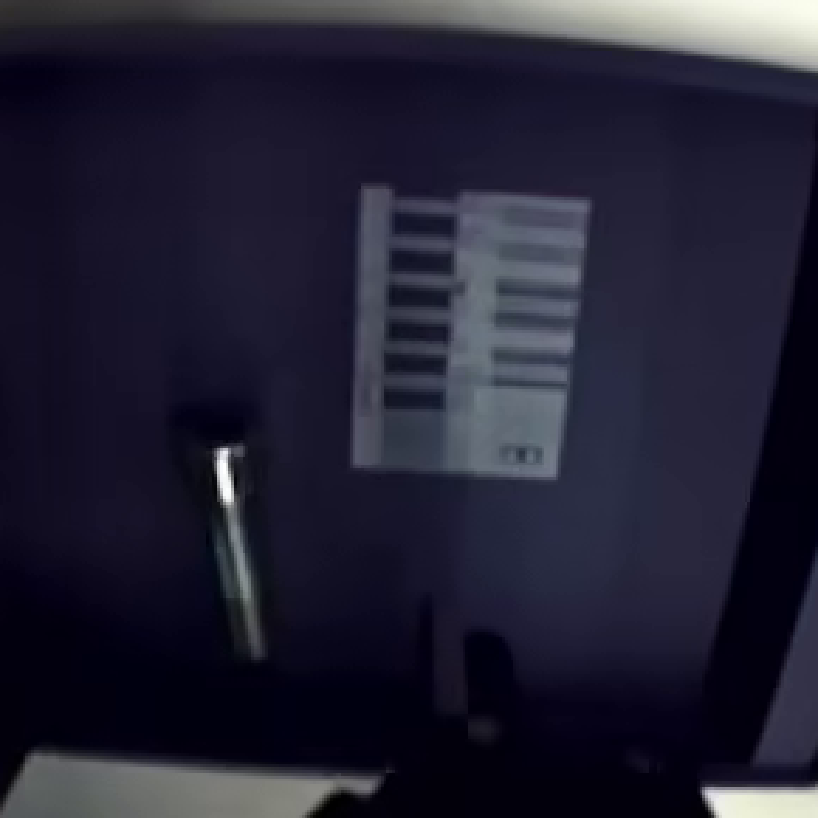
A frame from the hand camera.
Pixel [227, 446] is 1.7 cm above the table.
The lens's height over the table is 17.2 cm.
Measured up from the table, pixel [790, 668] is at 2.8 cm.
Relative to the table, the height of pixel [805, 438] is 1.8 cm.
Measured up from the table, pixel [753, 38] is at 0.0 cm.
